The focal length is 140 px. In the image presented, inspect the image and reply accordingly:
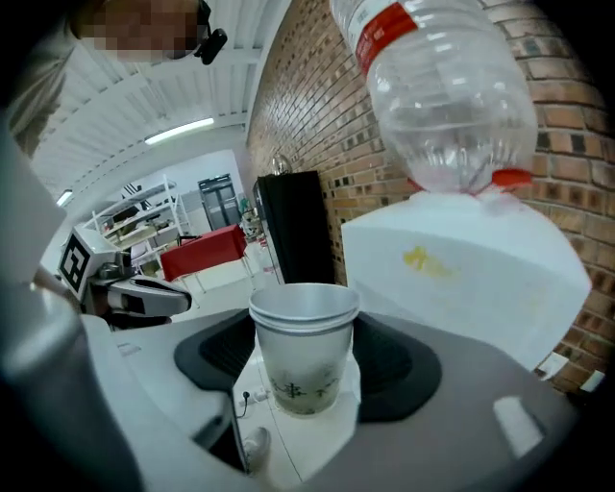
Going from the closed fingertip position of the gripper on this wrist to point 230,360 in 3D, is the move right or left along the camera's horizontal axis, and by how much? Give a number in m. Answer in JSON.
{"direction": "left", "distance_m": 0.031}

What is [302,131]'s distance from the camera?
897mm

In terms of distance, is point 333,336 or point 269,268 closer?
point 333,336

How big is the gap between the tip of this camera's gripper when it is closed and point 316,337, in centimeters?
4.5

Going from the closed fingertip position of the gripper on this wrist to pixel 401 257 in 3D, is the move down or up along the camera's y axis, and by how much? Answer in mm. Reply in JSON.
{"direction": "up", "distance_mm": 36}

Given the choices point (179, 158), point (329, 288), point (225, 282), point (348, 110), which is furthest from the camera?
point (179, 158)

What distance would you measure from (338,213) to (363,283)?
0.718 meters

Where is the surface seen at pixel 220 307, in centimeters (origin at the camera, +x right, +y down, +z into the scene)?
(-91.4, 71.9, 137.4)

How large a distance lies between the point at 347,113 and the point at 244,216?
3.669m

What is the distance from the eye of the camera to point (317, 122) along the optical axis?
2.386ft

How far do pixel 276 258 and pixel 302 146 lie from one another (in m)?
0.856

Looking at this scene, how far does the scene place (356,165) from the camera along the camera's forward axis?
0.629 metres

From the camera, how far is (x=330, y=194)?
2.956ft

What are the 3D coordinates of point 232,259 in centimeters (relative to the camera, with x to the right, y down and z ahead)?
(-70.6, 17.5, 132.4)

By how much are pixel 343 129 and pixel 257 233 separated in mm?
3433

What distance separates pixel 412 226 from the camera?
0.417 ft

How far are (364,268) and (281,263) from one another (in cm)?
76.7

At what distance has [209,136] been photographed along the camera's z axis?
7.899 ft

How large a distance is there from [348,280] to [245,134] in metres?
3.630

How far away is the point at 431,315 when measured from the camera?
0.117 m

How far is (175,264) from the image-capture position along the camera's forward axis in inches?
44.30

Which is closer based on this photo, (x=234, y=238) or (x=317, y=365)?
(x=317, y=365)

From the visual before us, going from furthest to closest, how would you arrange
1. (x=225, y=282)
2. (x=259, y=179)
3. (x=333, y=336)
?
(x=225, y=282)
(x=259, y=179)
(x=333, y=336)

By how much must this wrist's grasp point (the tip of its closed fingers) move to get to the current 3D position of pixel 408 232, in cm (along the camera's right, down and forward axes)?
(11.2, -6.3, 2.1)

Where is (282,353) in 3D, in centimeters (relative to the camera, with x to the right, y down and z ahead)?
(-1.2, 6.0, 6.7)

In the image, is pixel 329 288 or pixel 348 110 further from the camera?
pixel 348 110

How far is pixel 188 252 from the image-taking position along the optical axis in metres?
1.163
